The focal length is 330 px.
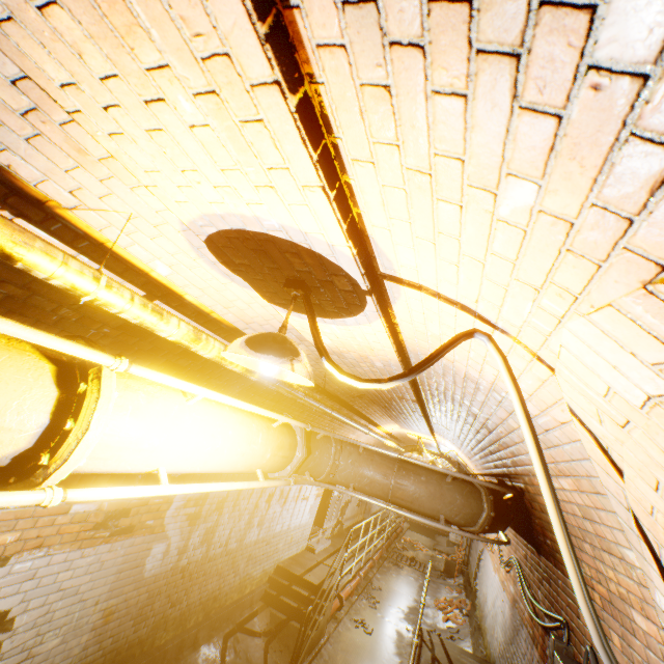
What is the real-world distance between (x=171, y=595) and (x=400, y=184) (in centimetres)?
599

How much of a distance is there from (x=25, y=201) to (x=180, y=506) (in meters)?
4.15

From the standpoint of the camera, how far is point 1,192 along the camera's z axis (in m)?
1.48

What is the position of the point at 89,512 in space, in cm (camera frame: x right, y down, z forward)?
(-240, 179, 329)

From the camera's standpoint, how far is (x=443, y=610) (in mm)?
9836

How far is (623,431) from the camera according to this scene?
105 centimetres

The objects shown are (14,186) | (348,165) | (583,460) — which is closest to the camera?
(348,165)

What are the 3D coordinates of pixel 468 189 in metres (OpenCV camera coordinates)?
(0.36, -0.38, 0.87)

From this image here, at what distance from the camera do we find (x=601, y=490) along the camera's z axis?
1.70 metres

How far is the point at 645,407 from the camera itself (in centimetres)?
88

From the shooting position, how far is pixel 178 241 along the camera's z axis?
6.14ft

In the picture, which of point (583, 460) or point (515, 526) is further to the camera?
point (515, 526)

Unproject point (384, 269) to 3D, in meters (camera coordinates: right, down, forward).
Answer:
(0.25, -0.30, 1.59)

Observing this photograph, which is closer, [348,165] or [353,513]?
[348,165]

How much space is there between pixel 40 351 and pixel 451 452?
12.0 m

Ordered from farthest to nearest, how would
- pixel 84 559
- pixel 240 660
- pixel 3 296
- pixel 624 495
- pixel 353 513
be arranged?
pixel 353 513 > pixel 240 660 > pixel 84 559 > pixel 3 296 > pixel 624 495

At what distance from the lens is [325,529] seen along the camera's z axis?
9.43 metres

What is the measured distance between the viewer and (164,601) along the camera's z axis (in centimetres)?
451

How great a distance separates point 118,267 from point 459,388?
2.65 meters

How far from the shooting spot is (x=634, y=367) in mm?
816

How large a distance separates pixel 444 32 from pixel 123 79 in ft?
2.67

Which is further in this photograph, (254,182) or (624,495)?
(624,495)

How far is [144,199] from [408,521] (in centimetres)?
3556
